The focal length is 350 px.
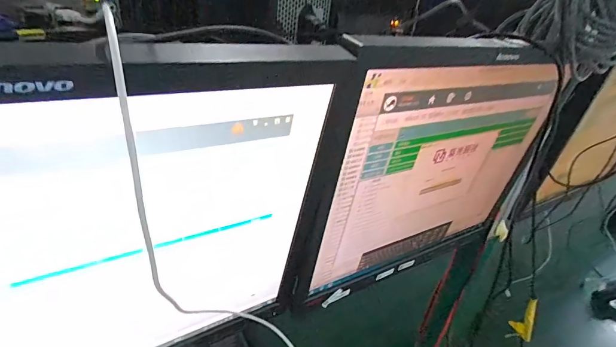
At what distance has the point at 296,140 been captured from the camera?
276 mm

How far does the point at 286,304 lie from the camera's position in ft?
1.332

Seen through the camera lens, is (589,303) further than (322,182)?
Yes

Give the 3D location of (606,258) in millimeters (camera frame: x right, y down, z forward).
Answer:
(895, 254, 1056)

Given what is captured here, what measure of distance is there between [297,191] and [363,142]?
0.234 ft

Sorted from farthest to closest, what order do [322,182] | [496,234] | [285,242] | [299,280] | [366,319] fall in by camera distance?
[366,319]
[496,234]
[299,280]
[285,242]
[322,182]

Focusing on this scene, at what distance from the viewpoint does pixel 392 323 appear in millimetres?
780

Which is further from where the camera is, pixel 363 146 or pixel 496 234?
pixel 496 234

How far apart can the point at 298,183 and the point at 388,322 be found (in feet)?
2.006

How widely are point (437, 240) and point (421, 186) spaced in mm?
149

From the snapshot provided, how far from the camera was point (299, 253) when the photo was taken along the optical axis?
0.358 meters

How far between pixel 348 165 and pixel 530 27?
343 mm

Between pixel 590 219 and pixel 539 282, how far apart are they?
230 millimetres

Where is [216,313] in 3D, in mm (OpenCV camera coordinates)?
(-95, 145, 365)

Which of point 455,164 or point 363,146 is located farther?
point 455,164

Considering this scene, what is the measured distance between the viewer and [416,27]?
524 mm

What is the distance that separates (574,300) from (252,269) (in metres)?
1.107

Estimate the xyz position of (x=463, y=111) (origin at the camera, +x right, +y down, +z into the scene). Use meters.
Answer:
(0.160, -0.064, 0.363)

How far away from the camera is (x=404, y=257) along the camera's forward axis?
495 millimetres

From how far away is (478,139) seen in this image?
1.352 feet

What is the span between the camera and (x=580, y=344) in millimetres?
1004

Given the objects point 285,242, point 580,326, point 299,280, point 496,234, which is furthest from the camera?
point 580,326

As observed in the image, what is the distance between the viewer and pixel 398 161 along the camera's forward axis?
351mm
